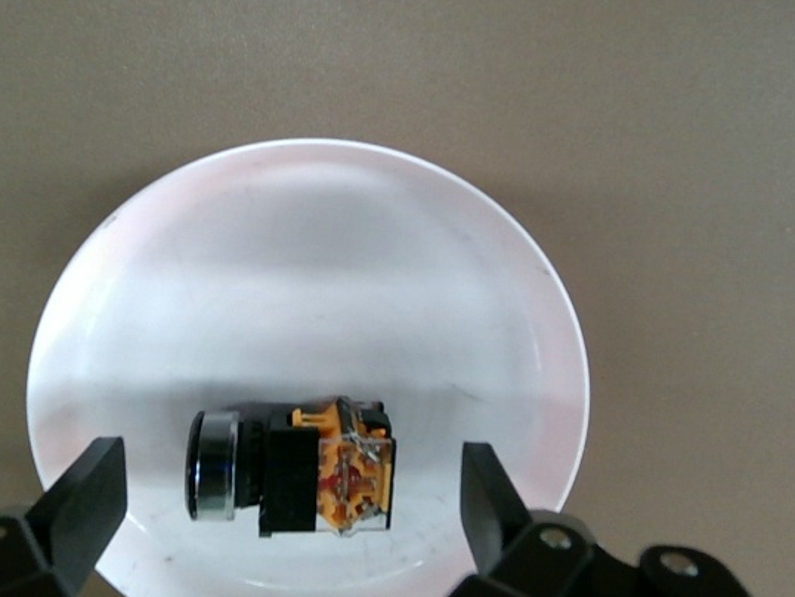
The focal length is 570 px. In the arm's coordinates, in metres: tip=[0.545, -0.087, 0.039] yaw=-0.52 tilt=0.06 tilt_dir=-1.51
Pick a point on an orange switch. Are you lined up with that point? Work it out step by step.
Orange switch: pixel (297, 466)
Going straight down, the gripper lands at: (300, 410)
Gap right in the image ≈ -0.001 m
Gap up in the image ≈ -0.014 m
Image right, in the arm's axes = (cos(yaw), sin(yaw)) = (cos(-0.52), sin(-0.52)) = (0.868, -0.497)
Image up, in the arm's axes = (-sin(yaw), cos(yaw)) = (0.497, 0.868)
Move = gap right × image right + gap up × image up = -0.001 × (0.868, -0.497) + (-0.014) × (0.497, 0.868) = (-0.008, -0.012) m
Goal = tip + move = (0.545, -0.087) + (-0.008, -0.012) = (0.537, -0.099) m
Length of the move = √((-0.008)² + (-0.012)²) = 0.014 m
Lined up (within 0.02 m)? 0.014 < 0.02, so yes
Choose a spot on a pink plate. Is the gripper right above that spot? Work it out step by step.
Pink plate: pixel (303, 268)
Going straight down, the gripper lands at: (300, 410)
Gap right in the image ≈ 0.001 m
Gap up in the image ≈ 0.047 m
Image right, in the arm's axes = (cos(yaw), sin(yaw)) = (cos(-0.52), sin(-0.52)) = (0.868, -0.497)
Image up, in the arm's axes = (-sin(yaw), cos(yaw)) = (0.497, 0.868)
Move = gap right × image right + gap up × image up = 0.001 × (0.868, -0.497) + 0.047 × (0.497, 0.868) = (0.024, 0.040) m
Goal = tip + move = (0.545, -0.087) + (0.024, 0.040) = (0.569, -0.047) m
Length of the move = √(0.024² + 0.040²) = 0.047 m
Lined up (within 0.02 m)? 0.047 ≥ 0.02, so no
